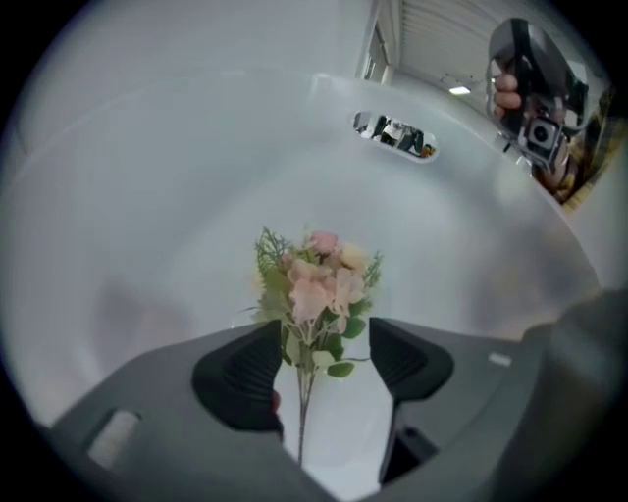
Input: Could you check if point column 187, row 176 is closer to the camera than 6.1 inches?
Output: no
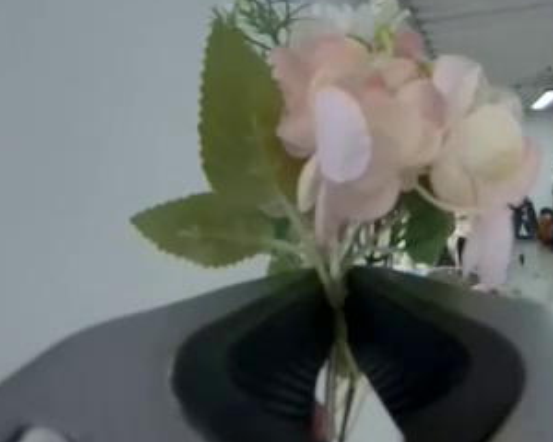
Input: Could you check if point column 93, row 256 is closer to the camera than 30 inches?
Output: yes
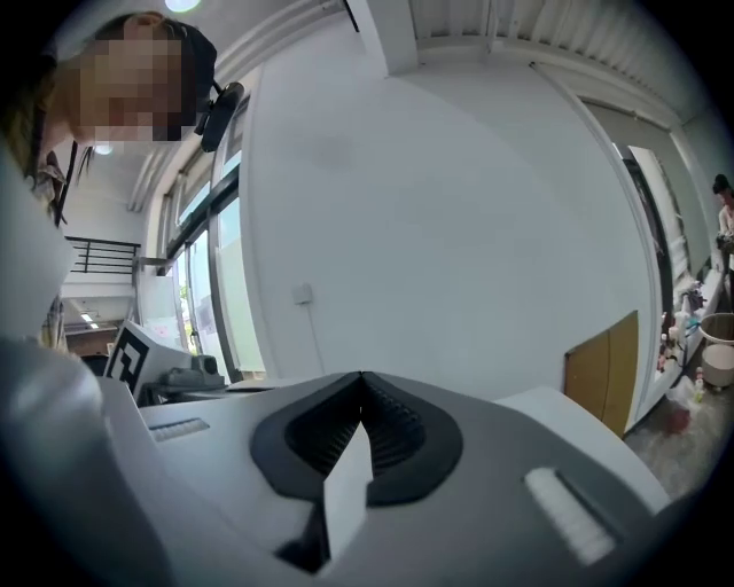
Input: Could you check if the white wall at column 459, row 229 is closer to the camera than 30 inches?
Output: yes
